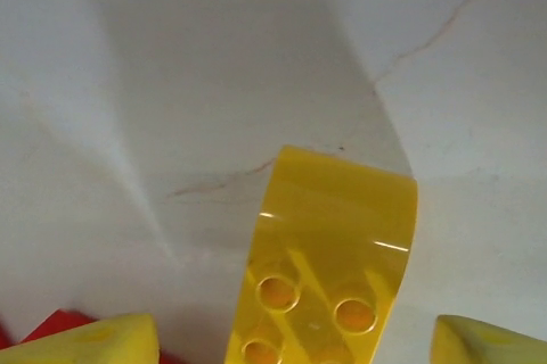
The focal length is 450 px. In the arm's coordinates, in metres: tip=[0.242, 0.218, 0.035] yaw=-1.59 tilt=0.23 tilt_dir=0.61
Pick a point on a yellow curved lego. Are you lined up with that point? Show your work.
Yellow curved lego: pixel (325, 285)
Going straight down, the gripper lands at: (295, 336)
Error right in the picture ≈ 0.006 m
Error up in the picture ≈ 0.012 m
Picture right, in the arm's axes = (cos(yaw), sin(yaw)) = (cos(-1.59), sin(-1.59)) = (-0.019, -1.000)
Picture up, in the arm's axes = (-sin(yaw), cos(yaw)) = (1.000, -0.019)
Move = error right × picture right + error up × picture up = 0.006 × (-0.019, -1.000) + 0.012 × (1.000, -0.019) = (0.012, -0.006) m
New position = tip + move = (0.242, 0.218) + (0.012, -0.006) = (0.254, 0.212) m
Length of the move = √(0.012² + (-0.006)²) = 0.013 m
Lined up (within 0.02 m)? 0.013 < 0.02, so yes
